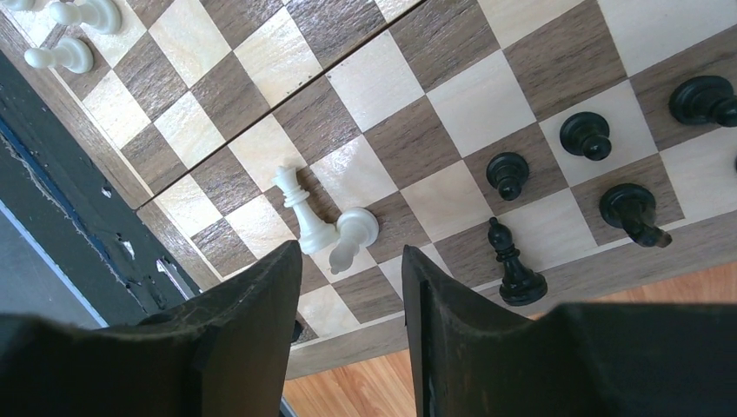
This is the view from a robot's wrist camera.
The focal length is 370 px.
Operator: Along the gripper's pointing direction, how far is the fingertip plane from the white pawn at x=69, y=56? Reply in plain English.
Robot: 80 mm.
Operator: What's the lateral misalignment of the white pawn at x=69, y=56 relative to the jaws? Reply in plain English.
Robot: Just about 131 mm to the left.
